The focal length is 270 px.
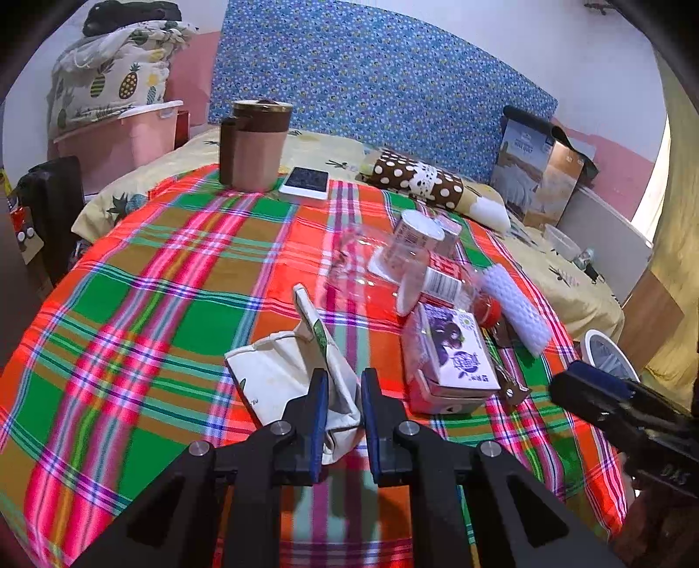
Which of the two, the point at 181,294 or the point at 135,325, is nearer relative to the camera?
the point at 135,325

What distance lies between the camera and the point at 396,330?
0.212m

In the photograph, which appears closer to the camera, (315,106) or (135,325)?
(135,325)

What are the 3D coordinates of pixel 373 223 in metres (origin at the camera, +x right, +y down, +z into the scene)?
(0.035, -0.110, 0.339)

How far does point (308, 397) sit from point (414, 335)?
104 mm

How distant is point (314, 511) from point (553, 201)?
154.0 centimetres

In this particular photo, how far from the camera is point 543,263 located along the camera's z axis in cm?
72.9

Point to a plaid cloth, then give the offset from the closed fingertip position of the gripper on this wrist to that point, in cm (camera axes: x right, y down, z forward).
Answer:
(175,280), offset (-14.0, -5.7, 5.8)

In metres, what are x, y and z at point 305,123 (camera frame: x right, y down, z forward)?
(-0.208, -0.932, 1.130)

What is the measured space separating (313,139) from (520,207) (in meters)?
1.066

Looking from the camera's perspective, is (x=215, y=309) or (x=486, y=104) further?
(x=486, y=104)

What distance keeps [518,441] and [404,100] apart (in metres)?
1.464

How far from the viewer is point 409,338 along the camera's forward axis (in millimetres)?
188

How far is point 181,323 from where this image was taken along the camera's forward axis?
0.536ft

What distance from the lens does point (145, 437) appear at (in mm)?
102

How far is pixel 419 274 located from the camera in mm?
197

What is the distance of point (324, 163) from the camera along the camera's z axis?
82.7cm

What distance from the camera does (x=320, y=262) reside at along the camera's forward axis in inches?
9.85

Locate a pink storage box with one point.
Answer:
(122, 140)
